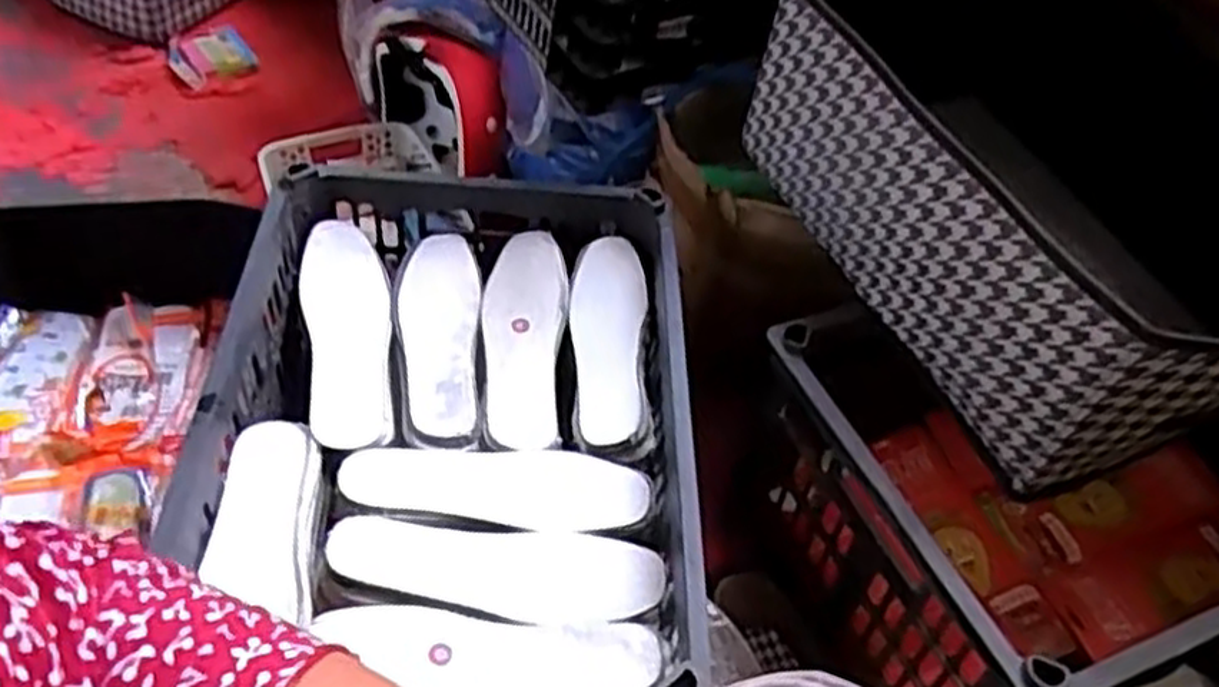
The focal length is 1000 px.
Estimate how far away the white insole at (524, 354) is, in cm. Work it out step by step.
Edges: (528, 231), (517, 450)
True span ≈ 18.0 cm
Span in pixels = √((528 − 517)² + (450 − 231)²) = 219 px
Depth = focal length × true span ÷ span in pixels = 1000 × 18.0 ÷ 219 = 82.2 cm
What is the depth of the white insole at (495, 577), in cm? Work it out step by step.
Edges: (325, 558), (666, 585)
True span ≈ 23.1 cm
Span in pixels = √((666 − 325)² + (585 − 558)²) = 342 px
Depth = focal length × true span ÷ span in pixels = 1000 × 23.1 ÷ 342 = 67.5 cm
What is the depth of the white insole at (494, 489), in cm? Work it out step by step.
Edges: (337, 487), (652, 491)
True span ≈ 22.9 cm
Span in pixels = √((652 − 337)² + (491 − 487)²) = 315 px
Depth = focal length × true span ÷ span in pixels = 1000 × 22.9 ÷ 315 = 72.7 cm
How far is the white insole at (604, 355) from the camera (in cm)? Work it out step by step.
Edges: (607, 236), (611, 448)
True span ≈ 17.4 cm
Span in pixels = √((611 − 607)² + (448 − 236)²) = 212 px
Depth = focal length × true span ÷ span in pixels = 1000 × 17.4 ÷ 212 = 82.1 cm
